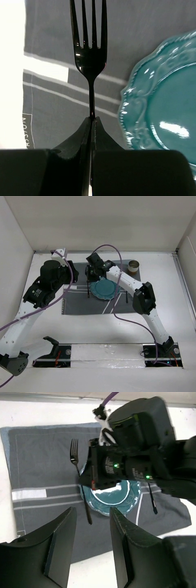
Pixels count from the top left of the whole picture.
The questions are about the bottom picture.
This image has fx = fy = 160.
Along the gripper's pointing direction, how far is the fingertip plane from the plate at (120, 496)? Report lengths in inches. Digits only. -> 8.9
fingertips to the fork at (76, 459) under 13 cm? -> no
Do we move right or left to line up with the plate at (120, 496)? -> right
